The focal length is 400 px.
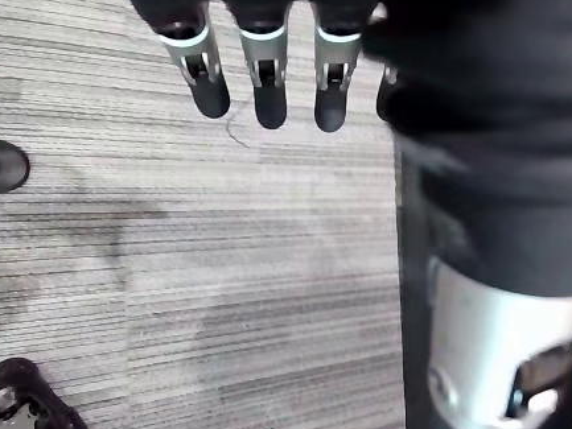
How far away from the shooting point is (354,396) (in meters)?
0.665

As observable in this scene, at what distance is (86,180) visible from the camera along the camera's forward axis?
0.555 m

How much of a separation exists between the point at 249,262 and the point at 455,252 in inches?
21.85

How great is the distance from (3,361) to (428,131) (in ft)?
1.991

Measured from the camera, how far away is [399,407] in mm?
689

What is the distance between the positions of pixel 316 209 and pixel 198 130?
0.222 m

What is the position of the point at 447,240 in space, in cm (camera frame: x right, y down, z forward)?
(3.2, 0.5, 7.8)

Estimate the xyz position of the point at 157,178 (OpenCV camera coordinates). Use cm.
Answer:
(-18.1, -5.1, 58.5)

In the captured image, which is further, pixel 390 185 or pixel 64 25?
pixel 390 185

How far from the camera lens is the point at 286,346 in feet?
2.077

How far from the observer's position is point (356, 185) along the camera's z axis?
69.3 cm

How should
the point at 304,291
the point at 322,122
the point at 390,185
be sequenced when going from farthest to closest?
the point at 390,185 > the point at 304,291 > the point at 322,122

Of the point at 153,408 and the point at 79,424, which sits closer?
the point at 79,424

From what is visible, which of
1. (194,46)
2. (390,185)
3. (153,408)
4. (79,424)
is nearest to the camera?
(194,46)

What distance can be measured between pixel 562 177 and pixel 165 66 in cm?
62.0

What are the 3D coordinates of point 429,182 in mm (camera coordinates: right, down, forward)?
(27, -6, 74)

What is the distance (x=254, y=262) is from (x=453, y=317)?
0.547 metres

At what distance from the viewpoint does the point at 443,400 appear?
0.333 ft

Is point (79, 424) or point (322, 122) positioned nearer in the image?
point (322, 122)

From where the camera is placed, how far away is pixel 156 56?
0.596 metres

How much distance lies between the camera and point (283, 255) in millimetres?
641

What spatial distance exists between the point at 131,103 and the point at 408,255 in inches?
18.85

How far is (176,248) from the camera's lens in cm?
58.7
